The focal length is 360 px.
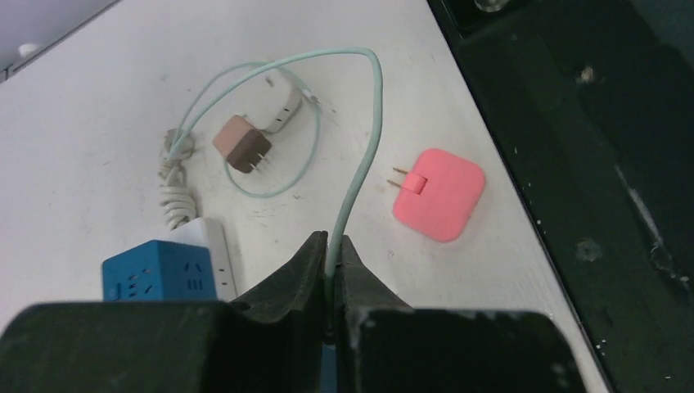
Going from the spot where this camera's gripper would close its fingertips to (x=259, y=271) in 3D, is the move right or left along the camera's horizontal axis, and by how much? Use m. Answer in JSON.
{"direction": "left", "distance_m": 0.074}

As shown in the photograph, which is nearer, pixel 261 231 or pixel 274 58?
pixel 261 231

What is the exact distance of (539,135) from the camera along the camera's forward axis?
26.9 cm

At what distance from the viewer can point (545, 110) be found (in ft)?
0.888

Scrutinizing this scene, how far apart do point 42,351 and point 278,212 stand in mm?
308

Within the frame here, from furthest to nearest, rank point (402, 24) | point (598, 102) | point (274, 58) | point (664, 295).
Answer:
point (274, 58), point (402, 24), point (598, 102), point (664, 295)

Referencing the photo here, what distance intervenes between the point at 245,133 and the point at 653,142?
324 millimetres

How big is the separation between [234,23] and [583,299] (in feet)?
1.461

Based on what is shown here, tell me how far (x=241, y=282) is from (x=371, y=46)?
261mm

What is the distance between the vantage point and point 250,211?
1.146 ft

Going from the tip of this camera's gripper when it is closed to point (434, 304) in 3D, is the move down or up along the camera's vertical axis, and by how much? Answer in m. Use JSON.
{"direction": "down", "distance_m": 0.062}

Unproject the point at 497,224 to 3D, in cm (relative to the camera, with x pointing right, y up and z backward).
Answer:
(11.4, -1.8, -26.6)

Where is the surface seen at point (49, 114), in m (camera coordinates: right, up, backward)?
(-0.440, 0.129, -0.521)

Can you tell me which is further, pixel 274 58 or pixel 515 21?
pixel 274 58

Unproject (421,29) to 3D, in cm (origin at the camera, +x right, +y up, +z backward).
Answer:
(7.1, 15.9, -32.7)

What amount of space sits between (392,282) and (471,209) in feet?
0.276

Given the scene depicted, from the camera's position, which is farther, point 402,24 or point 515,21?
point 402,24

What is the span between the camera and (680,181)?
0.229 m

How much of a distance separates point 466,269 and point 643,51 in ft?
0.668

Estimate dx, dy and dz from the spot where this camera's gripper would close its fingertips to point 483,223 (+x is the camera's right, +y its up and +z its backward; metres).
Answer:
(0.110, 0.000, -0.120)

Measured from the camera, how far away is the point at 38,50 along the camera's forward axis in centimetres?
60.5

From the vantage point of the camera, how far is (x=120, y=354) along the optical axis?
0.103ft

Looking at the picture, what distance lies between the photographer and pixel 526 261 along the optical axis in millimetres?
253

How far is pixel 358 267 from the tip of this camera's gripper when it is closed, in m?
0.047

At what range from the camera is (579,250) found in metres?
0.242

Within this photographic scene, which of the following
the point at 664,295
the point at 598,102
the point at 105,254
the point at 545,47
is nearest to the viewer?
the point at 664,295

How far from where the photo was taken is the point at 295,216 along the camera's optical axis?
1.082 feet
